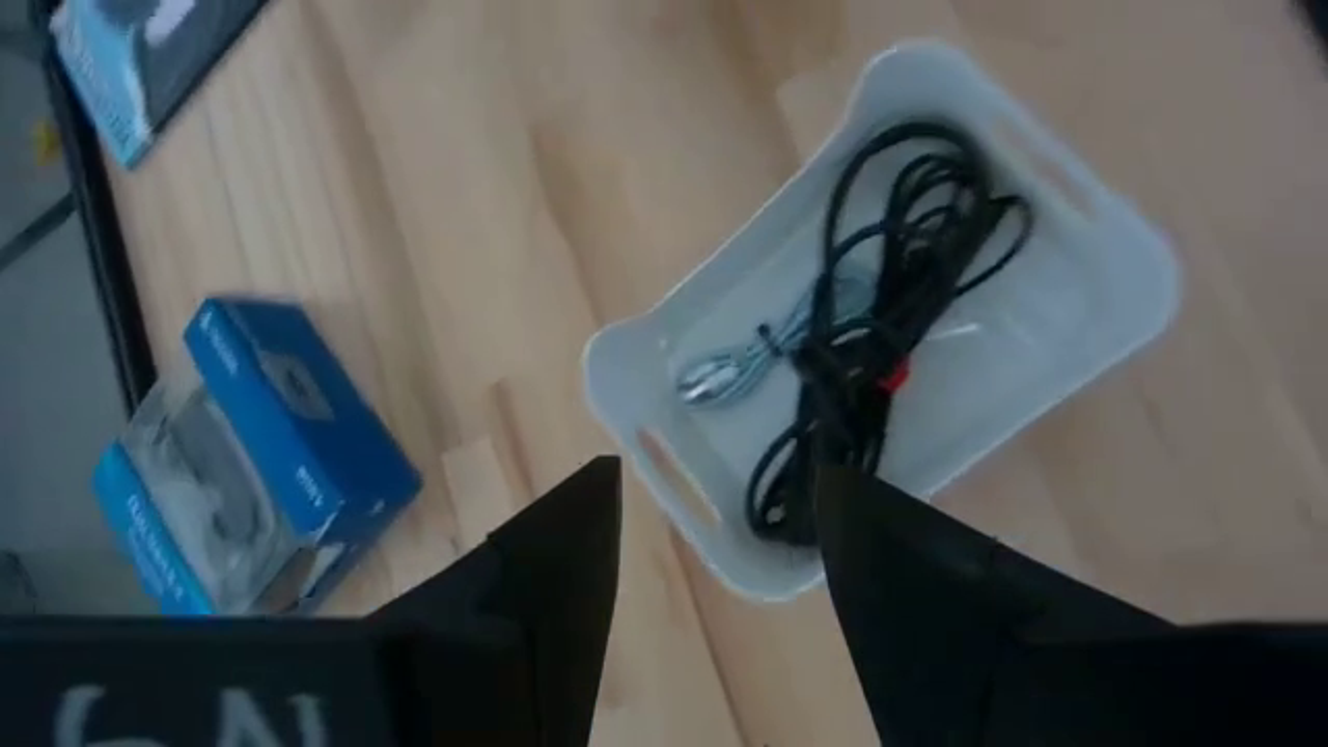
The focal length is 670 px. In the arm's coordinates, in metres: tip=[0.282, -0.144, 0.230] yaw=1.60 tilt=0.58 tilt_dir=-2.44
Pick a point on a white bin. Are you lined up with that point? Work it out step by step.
White bin: at (1082, 299)
Where the gripper would land: (880, 461)
Offset right in the picture ~ 0.089 m
Offset up in the picture ~ 0.071 m
Picture right, in the arm's axes = (cos(yaw), sin(yaw)) = (cos(1.60), sin(1.60)) = (-0.029, 1.000)
Picture up, in the arm's axes = (-sin(yaw), cos(yaw)) = (-1.000, -0.029)
Move = offset right * picture right + offset up * picture up = 0.089 * (-0.029, 1.000) + 0.071 * (-1.000, -0.029) = (-0.074, 0.087) m
New position = tip + move = (0.282, -0.144) + (-0.074, 0.087) = (0.208, -0.057) m
Distance to move = sqrt((-0.074)**2 + 0.087**2) = 0.114 m
Lined up (within 0.02 m)? 0.114 >= 0.02, so no
